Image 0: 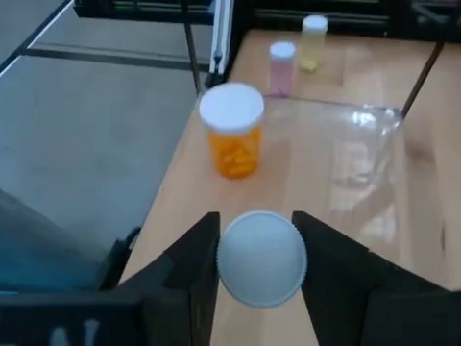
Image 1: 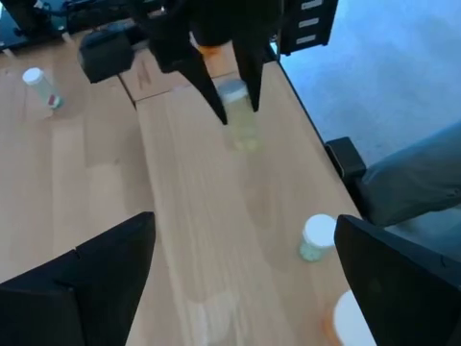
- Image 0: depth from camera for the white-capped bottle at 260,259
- about 87 mm
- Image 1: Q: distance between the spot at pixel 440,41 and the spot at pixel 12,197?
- about 1937 mm
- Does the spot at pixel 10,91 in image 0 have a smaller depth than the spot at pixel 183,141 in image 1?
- no
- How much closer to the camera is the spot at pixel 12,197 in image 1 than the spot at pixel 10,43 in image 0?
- 1779 mm
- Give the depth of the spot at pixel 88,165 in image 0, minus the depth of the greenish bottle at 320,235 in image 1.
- 1148 mm
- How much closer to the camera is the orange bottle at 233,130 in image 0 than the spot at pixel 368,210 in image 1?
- 114 mm
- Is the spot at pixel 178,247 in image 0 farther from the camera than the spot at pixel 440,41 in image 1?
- no
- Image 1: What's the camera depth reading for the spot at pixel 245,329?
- about 271 mm
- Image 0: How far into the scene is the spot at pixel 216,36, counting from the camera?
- about 409 mm
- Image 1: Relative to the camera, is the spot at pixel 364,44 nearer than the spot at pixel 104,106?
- no
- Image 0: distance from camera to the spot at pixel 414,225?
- about 272 mm
